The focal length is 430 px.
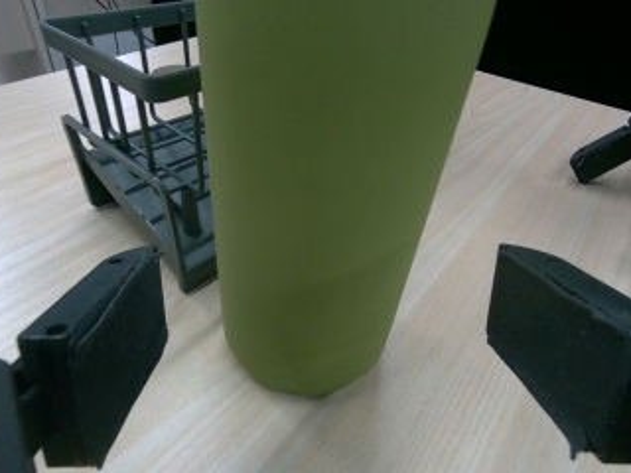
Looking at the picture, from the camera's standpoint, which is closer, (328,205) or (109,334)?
(109,334)

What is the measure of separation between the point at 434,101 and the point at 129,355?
8.8cm

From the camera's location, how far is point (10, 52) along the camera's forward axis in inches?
53.83

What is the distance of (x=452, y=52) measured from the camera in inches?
3.85

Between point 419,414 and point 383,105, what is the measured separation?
12.6cm

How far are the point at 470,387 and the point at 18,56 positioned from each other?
1.915m

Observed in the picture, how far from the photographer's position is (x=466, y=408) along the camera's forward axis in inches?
6.87

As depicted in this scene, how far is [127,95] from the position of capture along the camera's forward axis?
0.381 metres

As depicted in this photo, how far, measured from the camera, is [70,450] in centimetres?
6.6

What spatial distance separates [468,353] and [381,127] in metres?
0.133

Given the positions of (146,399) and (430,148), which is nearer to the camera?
(430,148)

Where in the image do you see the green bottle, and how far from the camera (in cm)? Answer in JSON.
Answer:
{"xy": [334, 188], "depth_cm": 11.0}

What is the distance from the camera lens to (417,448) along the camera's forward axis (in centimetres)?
16.0

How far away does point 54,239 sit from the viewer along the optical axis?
0.744ft

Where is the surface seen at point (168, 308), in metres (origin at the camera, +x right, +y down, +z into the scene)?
(-0.069, 0.034, 0.199)

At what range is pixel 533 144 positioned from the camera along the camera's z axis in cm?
36.5

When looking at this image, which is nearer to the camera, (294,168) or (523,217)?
(294,168)

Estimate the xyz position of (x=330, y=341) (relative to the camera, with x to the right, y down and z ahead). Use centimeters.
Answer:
(0.5, 3.7, 14.9)
